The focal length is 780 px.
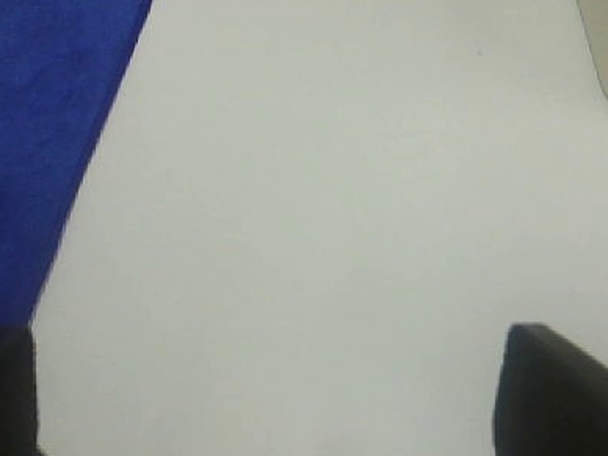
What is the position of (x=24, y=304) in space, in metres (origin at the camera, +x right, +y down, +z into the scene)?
(-0.123, 0.034, 0.343)

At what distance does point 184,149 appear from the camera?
39.3 cm

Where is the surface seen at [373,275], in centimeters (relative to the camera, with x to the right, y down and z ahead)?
(3.2, 2.2, 37.0)

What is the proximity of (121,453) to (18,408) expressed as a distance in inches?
8.76

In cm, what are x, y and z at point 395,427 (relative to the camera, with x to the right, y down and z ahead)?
(3.8, 8.3, 33.7)

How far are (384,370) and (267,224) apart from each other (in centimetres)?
8.7

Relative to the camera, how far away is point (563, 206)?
0.40 meters

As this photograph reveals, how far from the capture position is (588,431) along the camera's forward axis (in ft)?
0.32

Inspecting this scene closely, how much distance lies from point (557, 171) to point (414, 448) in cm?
16.4

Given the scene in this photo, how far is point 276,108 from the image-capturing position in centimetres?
41.1

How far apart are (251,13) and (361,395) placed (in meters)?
0.23

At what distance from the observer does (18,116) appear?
391 millimetres

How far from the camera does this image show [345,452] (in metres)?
0.33

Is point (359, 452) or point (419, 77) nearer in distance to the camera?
point (359, 452)

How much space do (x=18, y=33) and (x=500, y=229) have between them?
0.27 m

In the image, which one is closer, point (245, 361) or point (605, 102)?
point (245, 361)

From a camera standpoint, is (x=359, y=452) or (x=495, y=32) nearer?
(x=359, y=452)

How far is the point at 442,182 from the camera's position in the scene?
1.307ft

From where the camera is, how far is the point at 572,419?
0.327 ft

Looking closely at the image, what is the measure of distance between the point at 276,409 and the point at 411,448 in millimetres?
57

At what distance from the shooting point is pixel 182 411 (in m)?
0.33
